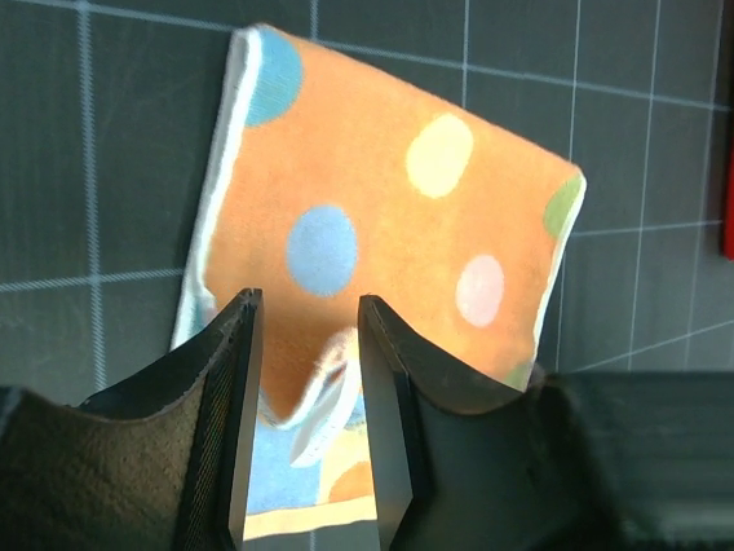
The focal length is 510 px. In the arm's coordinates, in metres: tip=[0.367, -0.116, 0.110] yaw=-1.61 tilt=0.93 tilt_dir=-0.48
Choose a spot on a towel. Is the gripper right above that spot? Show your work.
Towel: at (353, 185)
Spot straight below the gripper: (209, 272)
Error right in the picture ≈ 0.076 m
Error up in the picture ≈ 0.041 m
Picture right, in the arm's axes = (cos(yaw), sin(yaw)) = (cos(-1.61), sin(-1.61)) = (-0.039, -0.999)
Picture up, in the arm's axes = (-sin(yaw), cos(yaw)) = (0.999, -0.039)
Move = error right · picture right + error up · picture up = 0.076 · (-0.039, -0.999) + 0.041 · (0.999, -0.039) = (0.038, -0.078) m
Goal = tip + move = (0.367, -0.116) + (0.038, -0.078) = (0.405, -0.194) m
Distance to move = √(0.038² + (-0.078)²) = 0.087 m
Lined up (within 0.02 m)? 0.087 ≥ 0.02, so no
